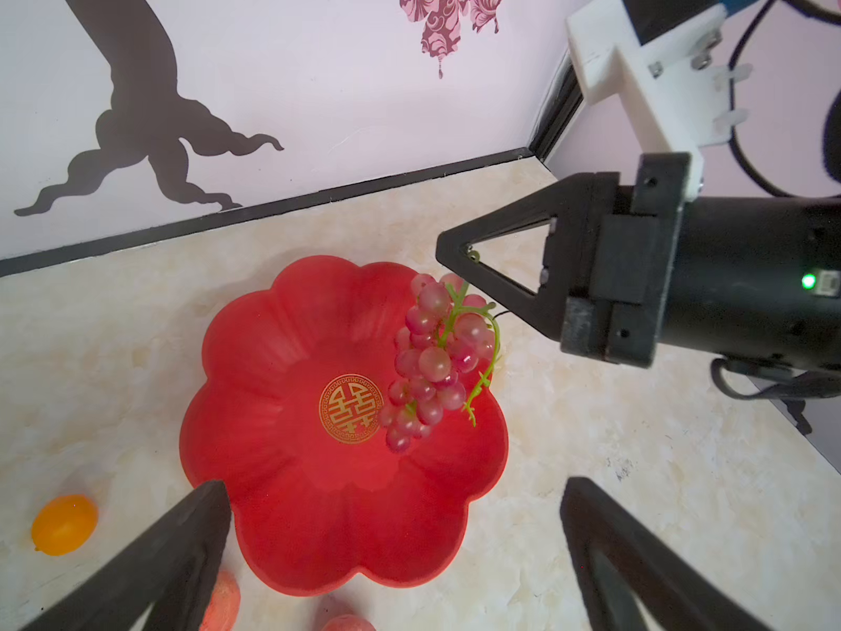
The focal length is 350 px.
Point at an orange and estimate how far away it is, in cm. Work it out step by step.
Pixel: (66, 520)
Endpoints: (44, 506), (82, 543)
Apparent size = √((82 − 44)² + (543 − 506)²) = 53 px
Physical size ≈ 3.2 cm
Depth = focal length × physical size / apparent size = 350 × 3.2 / 53 = 21.1 cm
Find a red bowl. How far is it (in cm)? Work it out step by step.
Pixel: (339, 509)
Endpoints: (250, 293), (428, 579)
Apparent size = √((428 − 250)² + (579 − 293)²) = 337 px
Physical size ≈ 24.1 cm
Depth = focal length × physical size / apparent size = 350 × 24.1 / 337 = 25.0 cm
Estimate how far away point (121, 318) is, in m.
0.322
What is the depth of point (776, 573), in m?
0.331
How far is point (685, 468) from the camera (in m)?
0.368
